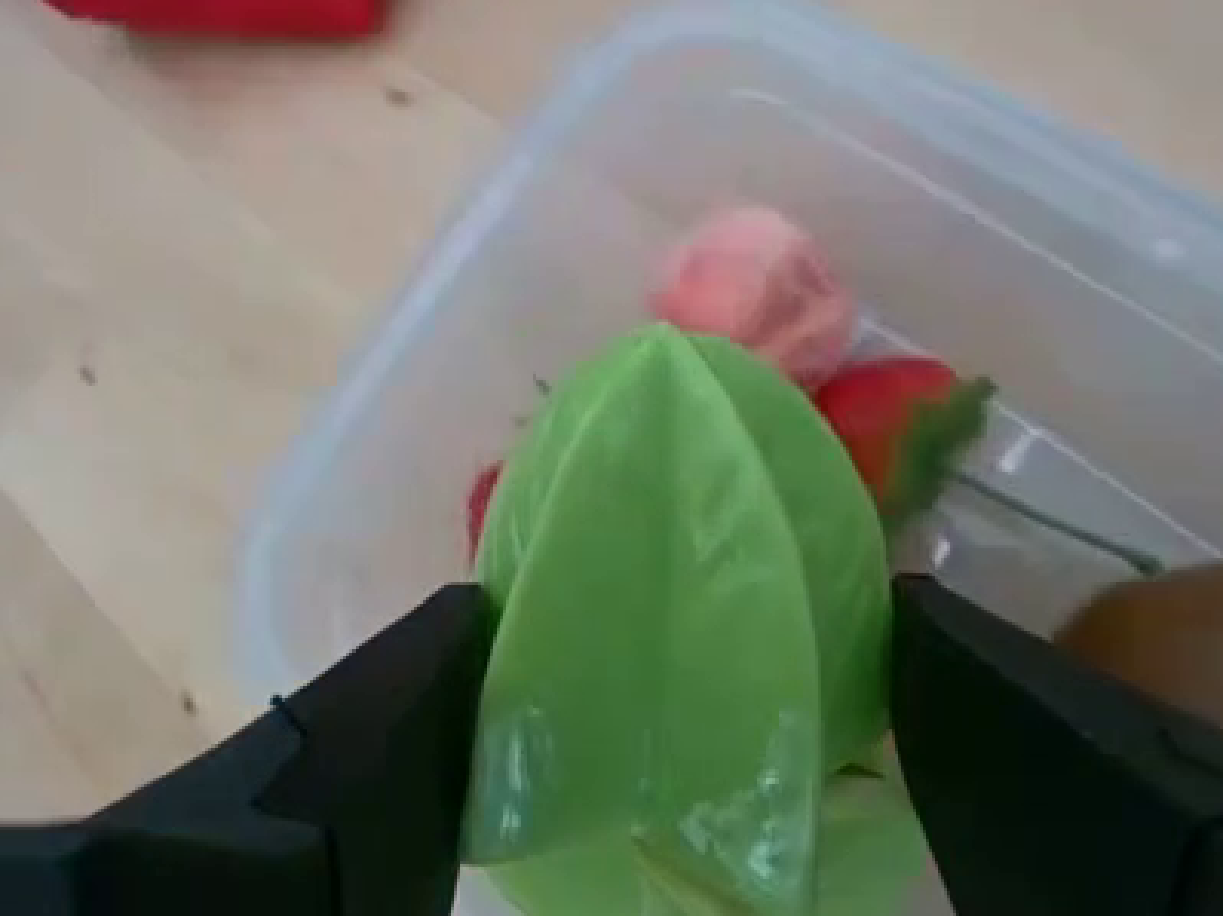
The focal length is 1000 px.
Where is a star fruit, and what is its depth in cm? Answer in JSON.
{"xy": [681, 632], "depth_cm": 9.2}
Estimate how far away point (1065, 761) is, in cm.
7.0
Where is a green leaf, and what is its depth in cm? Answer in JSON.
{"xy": [933, 448], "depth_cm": 15.1}
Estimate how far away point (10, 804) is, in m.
0.227
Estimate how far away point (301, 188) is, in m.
0.221
